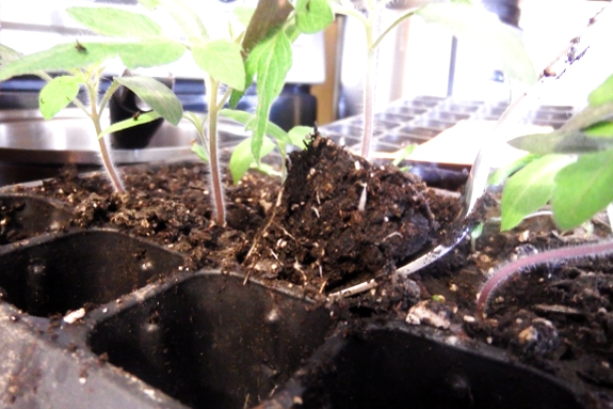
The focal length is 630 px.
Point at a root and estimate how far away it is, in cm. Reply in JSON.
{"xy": [263, 232], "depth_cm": 12.7}
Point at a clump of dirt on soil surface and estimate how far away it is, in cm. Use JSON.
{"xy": [344, 220], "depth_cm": 12.0}
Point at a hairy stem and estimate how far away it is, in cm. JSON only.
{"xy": [369, 80], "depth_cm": 13.0}
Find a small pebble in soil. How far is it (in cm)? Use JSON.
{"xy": [430, 314], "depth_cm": 10.5}
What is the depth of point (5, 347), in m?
0.104
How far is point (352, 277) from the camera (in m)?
0.119
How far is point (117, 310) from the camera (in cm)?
11.0
